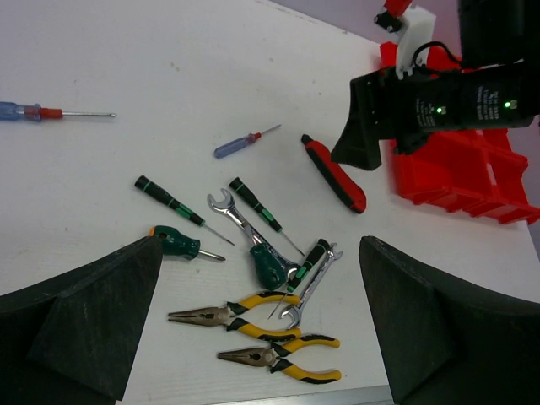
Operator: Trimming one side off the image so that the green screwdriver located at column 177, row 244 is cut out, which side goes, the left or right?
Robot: Left
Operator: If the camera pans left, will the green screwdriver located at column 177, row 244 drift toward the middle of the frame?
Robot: Yes
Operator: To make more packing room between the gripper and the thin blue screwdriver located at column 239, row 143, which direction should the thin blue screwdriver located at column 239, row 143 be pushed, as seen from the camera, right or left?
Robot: Left
